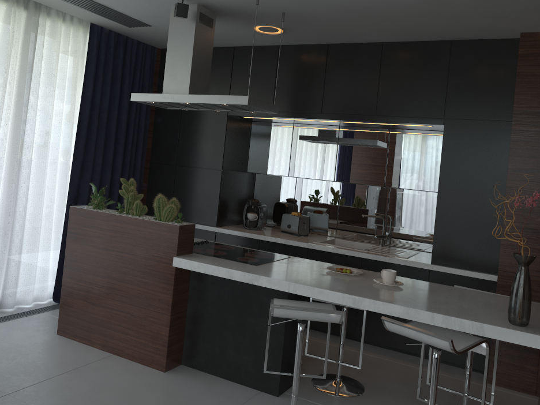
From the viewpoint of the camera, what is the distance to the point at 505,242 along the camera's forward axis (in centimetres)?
371

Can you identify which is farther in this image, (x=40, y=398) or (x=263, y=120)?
(x=263, y=120)

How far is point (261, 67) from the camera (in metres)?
4.78

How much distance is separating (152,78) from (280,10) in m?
2.21

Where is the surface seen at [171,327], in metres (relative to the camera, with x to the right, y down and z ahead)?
(-0.65, 0.81, 3.42)

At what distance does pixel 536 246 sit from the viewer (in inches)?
142

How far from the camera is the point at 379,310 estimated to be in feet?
8.88

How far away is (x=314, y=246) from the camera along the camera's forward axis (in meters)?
4.53

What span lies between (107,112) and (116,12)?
108 cm

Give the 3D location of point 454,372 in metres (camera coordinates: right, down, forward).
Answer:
(1.39, 1.27, 3.93)

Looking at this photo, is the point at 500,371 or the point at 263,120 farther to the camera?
the point at 263,120

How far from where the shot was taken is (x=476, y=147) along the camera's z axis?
3.90 metres

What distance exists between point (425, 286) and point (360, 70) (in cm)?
201

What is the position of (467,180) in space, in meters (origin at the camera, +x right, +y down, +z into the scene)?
(1.53, -0.17, 3.95)

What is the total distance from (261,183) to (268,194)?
0.15 meters

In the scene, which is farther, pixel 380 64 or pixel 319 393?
pixel 380 64

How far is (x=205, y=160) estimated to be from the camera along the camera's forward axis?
16.7ft

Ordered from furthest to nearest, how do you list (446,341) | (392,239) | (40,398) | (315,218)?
(315,218) → (392,239) → (40,398) → (446,341)

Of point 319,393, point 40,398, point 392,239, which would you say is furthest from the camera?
point 392,239

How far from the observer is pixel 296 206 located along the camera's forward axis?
5.38m

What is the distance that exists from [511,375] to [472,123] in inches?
73.0

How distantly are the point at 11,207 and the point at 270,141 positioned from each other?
248 cm

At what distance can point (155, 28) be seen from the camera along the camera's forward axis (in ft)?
14.8
